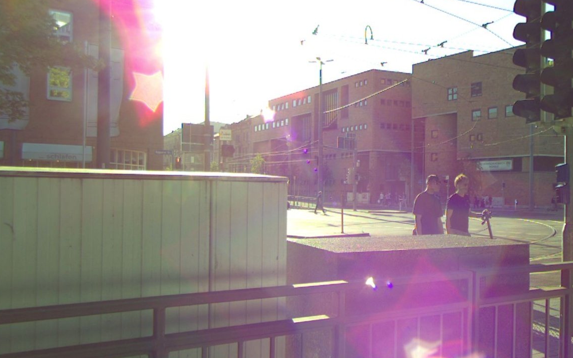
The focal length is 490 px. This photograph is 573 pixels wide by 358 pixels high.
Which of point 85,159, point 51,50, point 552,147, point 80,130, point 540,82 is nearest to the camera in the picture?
point 540,82

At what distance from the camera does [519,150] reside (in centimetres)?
6119

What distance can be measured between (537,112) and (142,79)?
25675 millimetres

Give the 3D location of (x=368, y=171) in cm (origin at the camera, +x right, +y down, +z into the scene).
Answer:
(1299, -110, 7707)

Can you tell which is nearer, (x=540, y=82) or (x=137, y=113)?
(x=540, y=82)

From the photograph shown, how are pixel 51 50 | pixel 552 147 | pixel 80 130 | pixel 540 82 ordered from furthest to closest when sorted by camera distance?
pixel 552 147, pixel 80 130, pixel 51 50, pixel 540 82

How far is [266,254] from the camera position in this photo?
11734mm

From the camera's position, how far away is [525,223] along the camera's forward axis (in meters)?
23.0

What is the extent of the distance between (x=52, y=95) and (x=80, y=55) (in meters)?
14.6

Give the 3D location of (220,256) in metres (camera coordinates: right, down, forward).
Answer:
(-1.54, 1.73, 11.67)

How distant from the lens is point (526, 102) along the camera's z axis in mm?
5003

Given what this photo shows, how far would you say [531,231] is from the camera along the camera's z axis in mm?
18141

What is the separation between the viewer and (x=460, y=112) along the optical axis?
225 feet

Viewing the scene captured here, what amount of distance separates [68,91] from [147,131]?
4.27 meters

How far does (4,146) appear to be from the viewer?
25250 millimetres

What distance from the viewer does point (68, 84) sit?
2663cm

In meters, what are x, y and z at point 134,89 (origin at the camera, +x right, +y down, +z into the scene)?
(-8.23, -4.67, 27.82)

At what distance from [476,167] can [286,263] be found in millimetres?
55927

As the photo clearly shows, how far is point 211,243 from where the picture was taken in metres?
13.8

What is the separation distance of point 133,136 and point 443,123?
5467cm

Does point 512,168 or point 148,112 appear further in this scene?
point 512,168

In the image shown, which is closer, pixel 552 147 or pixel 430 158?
pixel 552 147

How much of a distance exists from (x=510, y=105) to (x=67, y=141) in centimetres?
2526
